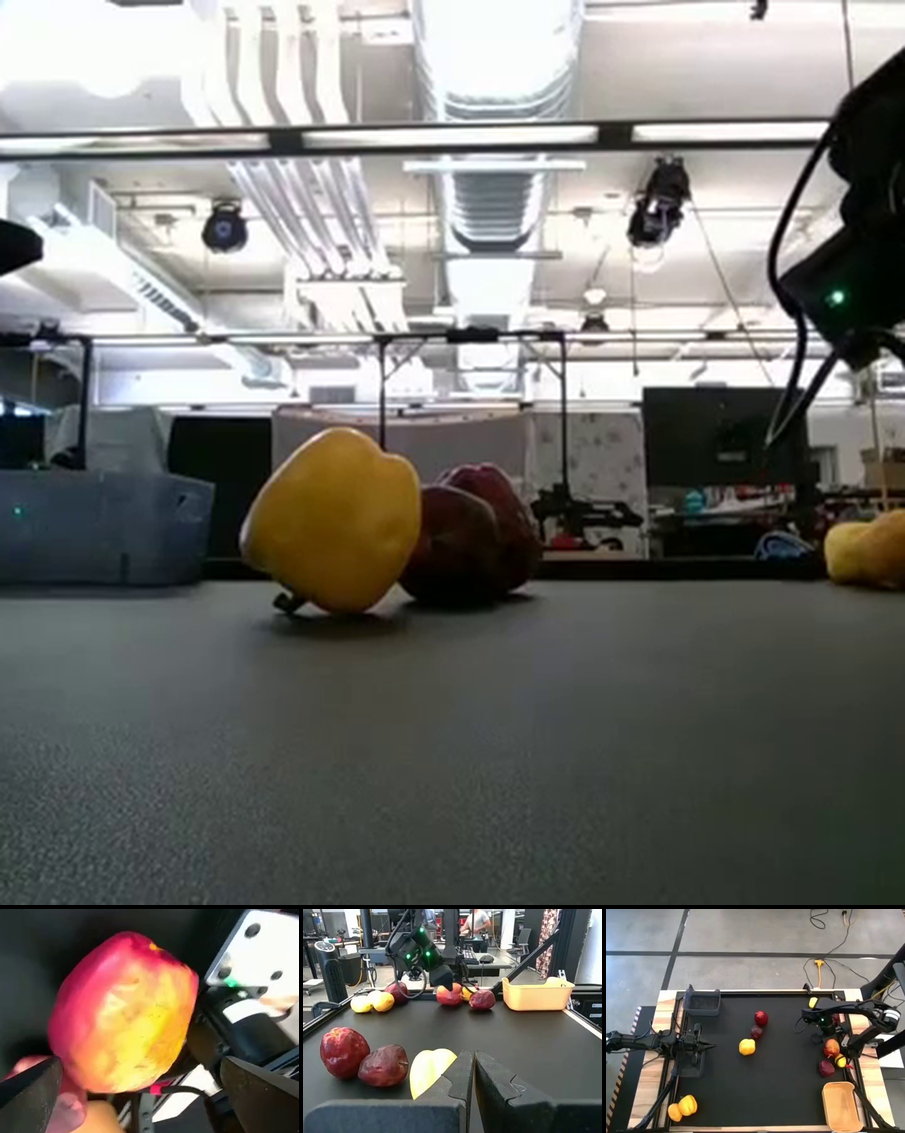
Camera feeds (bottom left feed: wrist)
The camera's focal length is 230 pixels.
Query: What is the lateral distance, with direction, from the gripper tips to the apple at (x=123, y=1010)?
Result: 0.5 inches to the left
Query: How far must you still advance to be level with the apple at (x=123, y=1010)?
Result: Approximately 0.3 inches
